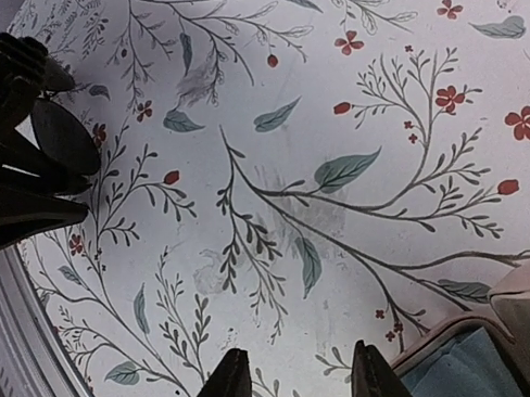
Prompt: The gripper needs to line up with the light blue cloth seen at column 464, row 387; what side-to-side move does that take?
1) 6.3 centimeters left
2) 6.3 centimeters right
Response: 2)

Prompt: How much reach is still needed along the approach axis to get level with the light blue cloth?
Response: 0.7 centimeters

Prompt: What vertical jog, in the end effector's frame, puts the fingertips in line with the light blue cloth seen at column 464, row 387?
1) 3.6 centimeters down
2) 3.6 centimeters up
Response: 1)

